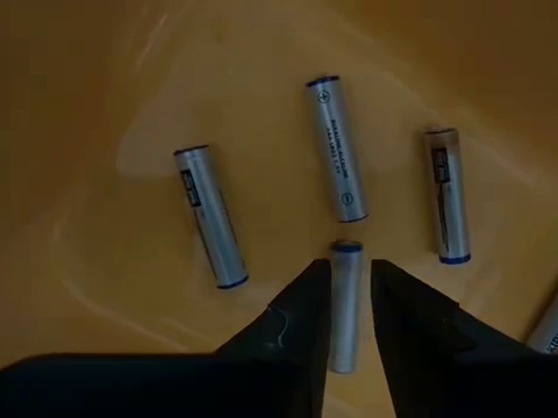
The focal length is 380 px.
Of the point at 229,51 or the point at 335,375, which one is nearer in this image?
the point at 229,51

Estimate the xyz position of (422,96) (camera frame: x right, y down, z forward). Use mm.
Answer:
(46, -36, 117)

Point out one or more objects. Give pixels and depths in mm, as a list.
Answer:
- silvery battery (344, 273): 124 mm

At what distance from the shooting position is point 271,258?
0.125m

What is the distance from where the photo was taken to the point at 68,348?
125 mm

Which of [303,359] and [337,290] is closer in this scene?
[303,359]

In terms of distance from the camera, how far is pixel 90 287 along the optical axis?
4.88 inches

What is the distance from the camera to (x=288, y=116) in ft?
0.386

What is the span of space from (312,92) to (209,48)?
3.3cm

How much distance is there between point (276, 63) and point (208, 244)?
0.060 metres

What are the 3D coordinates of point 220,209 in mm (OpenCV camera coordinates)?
(-18, 0, 119)

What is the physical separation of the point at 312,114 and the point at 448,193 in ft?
0.170

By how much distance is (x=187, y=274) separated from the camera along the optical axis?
125 mm

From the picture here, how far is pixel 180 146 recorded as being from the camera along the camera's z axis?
4.64 inches

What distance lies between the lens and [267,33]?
11.3cm

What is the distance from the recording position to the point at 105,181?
0.391 feet

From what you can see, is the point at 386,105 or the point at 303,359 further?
the point at 386,105
